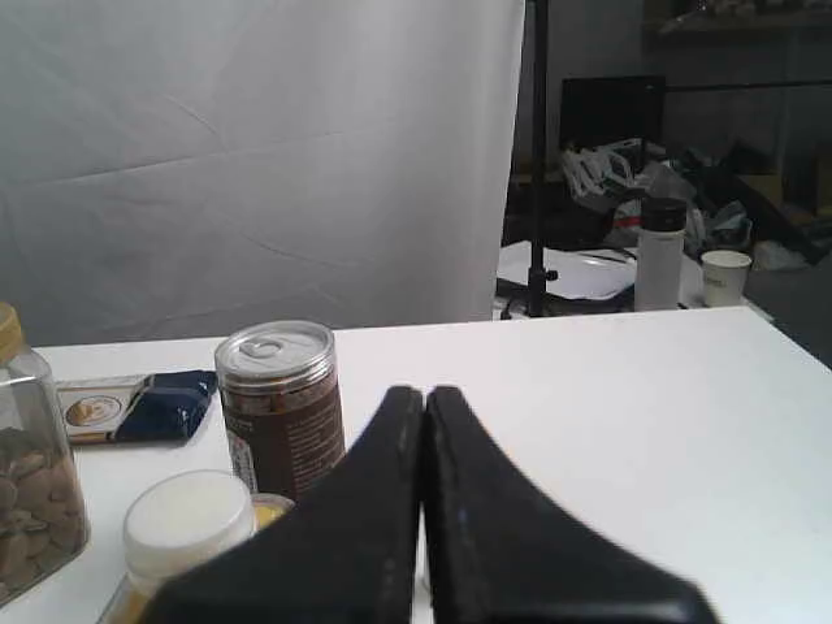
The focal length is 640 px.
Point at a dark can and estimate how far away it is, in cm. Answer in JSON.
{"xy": [278, 408], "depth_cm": 37.8}
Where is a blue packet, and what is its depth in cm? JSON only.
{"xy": [143, 402], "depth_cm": 54.7}
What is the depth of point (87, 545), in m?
0.423
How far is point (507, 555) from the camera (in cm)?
6.3
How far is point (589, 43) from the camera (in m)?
2.920
